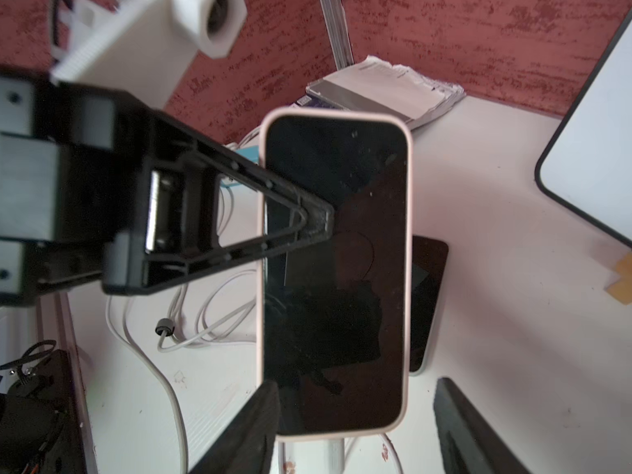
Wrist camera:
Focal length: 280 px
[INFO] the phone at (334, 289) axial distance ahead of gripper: 0.048 m
